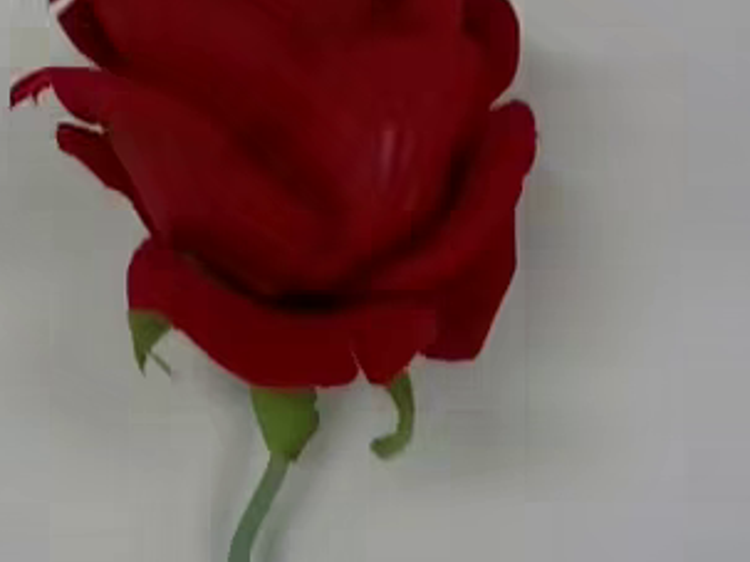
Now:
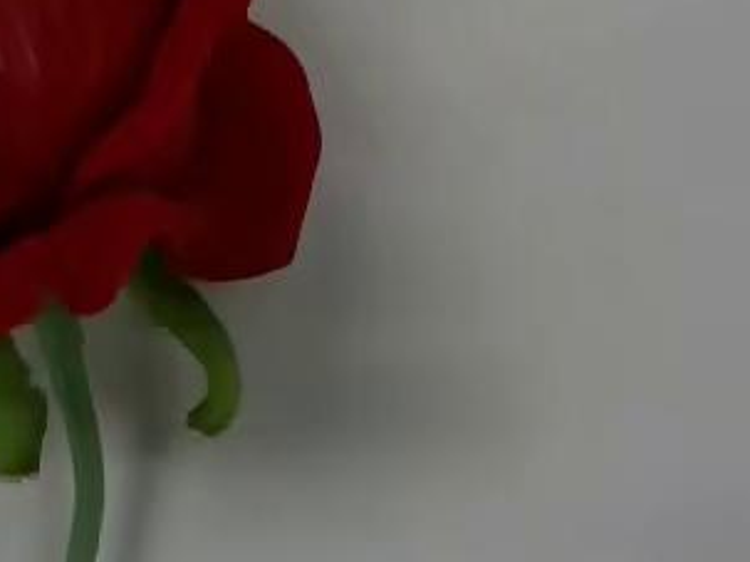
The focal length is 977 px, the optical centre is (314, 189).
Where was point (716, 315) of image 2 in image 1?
out of view
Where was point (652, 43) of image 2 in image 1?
out of view
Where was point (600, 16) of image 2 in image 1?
out of view
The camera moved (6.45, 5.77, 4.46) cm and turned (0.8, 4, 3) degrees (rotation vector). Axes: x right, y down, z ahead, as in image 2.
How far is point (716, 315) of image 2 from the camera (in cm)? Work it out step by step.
Match in image 1: out of view, so can't triangulate
Depth: about 14.4 cm
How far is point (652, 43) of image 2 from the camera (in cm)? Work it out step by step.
Match in image 1: out of view, so can't triangulate
Depth: about 14.7 cm
